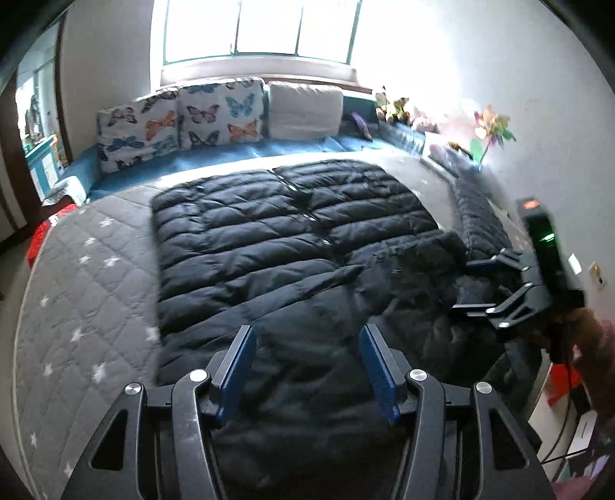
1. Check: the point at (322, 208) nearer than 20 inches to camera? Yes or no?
yes
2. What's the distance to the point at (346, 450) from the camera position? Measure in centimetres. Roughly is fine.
12 centimetres
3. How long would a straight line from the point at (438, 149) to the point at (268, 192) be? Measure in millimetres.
1944 millimetres
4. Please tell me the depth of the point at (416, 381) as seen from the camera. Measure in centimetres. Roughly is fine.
7 centimetres
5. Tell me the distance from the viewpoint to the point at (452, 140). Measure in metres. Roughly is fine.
1.61 metres
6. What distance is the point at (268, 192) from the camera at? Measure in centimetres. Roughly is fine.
38 centimetres
